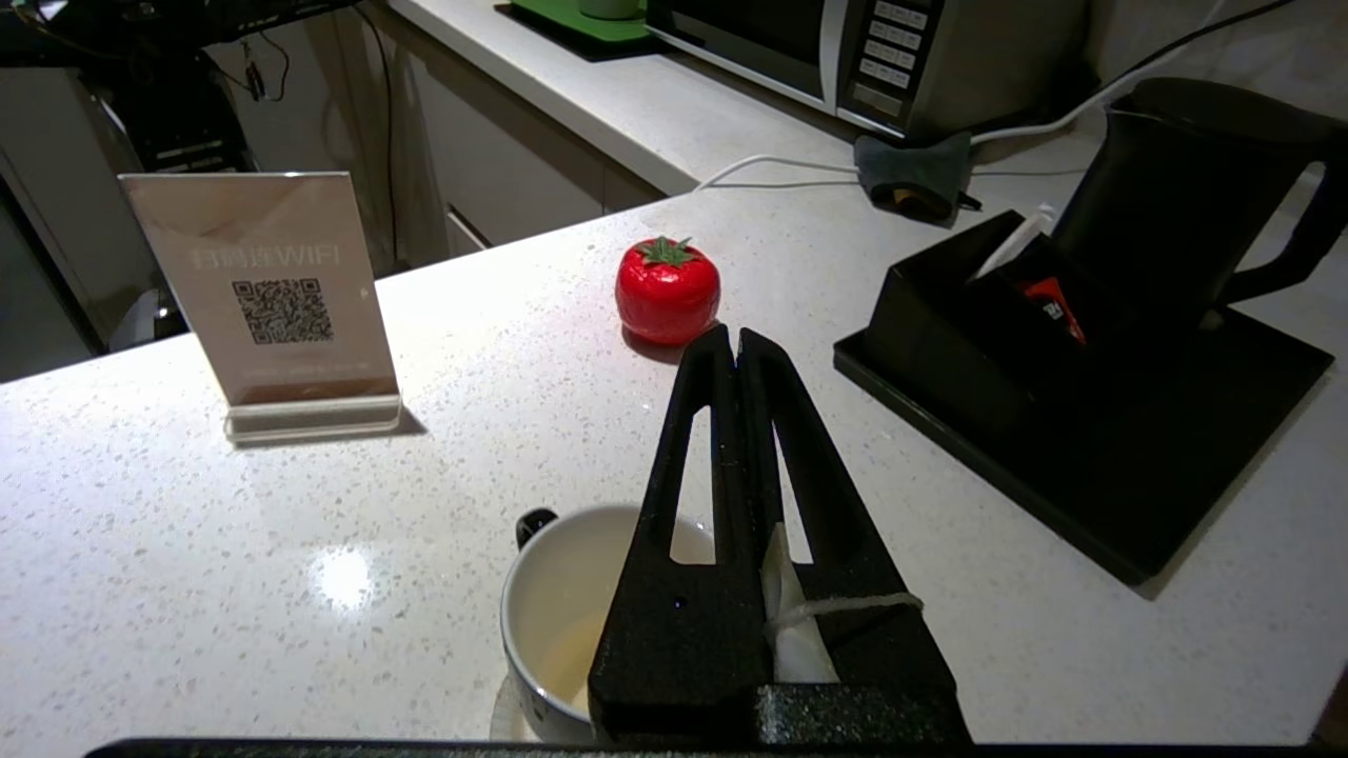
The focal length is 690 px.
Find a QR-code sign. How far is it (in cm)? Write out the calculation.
Position in the image: (282, 306)
Opposite edges: (241, 313), (326, 309)
Size in pixels = √((326 − 241)² + (313 − 309)²) = 85 px
Actual size ≈ 4.5 cm
Distance from the camera = focal length × actual size / size in pixels = 690 × 4.5 / 85 = 36.5 cm
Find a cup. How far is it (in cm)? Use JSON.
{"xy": [563, 575], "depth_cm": 28.4}
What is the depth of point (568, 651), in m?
0.299
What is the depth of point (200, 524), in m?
0.368
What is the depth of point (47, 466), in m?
0.382
